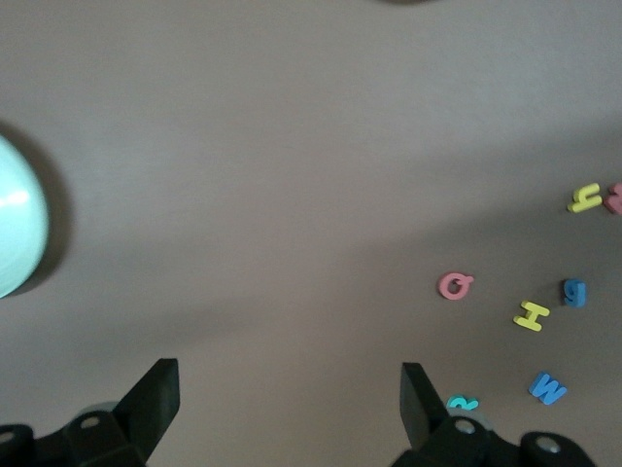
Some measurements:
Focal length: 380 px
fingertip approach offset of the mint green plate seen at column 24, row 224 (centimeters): 23.3
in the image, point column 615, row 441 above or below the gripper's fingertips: below
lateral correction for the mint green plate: left
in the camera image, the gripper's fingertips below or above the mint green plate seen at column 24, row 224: below
